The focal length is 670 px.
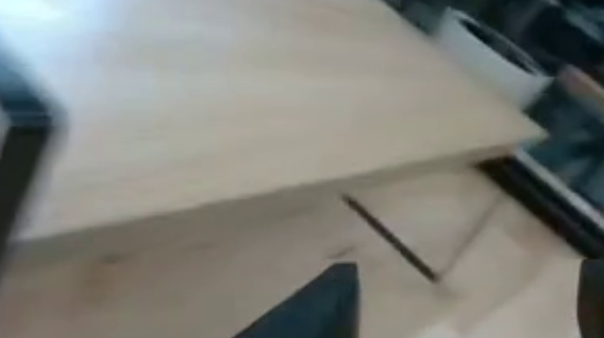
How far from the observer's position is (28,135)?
123mm

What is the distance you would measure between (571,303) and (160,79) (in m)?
0.513

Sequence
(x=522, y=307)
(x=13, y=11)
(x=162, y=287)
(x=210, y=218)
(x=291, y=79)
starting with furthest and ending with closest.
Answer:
(x=522, y=307), (x=162, y=287), (x=291, y=79), (x=13, y=11), (x=210, y=218)

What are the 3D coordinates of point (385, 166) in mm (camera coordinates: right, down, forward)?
(34, -1, 269)

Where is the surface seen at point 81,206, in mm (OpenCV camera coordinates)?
(-49, 9, 162)

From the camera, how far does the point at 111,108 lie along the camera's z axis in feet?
0.665

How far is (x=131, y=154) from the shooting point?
0.621ft

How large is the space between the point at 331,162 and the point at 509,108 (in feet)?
0.828

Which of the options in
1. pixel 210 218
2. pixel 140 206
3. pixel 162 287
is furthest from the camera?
pixel 162 287

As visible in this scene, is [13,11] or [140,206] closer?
[140,206]

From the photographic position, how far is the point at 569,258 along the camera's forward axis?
70.6cm

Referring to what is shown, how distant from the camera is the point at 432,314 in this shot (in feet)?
1.585

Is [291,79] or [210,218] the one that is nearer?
[210,218]

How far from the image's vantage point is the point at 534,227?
2.390ft

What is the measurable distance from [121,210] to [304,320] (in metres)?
0.097

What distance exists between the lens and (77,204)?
162mm

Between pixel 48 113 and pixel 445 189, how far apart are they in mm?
593

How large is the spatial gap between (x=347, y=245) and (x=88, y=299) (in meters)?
0.208

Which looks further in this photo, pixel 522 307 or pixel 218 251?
pixel 522 307

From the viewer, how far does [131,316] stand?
352 millimetres

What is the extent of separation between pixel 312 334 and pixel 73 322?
28.1 cm

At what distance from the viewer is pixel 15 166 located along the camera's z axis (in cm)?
12.6

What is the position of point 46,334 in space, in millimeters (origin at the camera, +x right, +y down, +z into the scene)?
(-112, 74, 320)
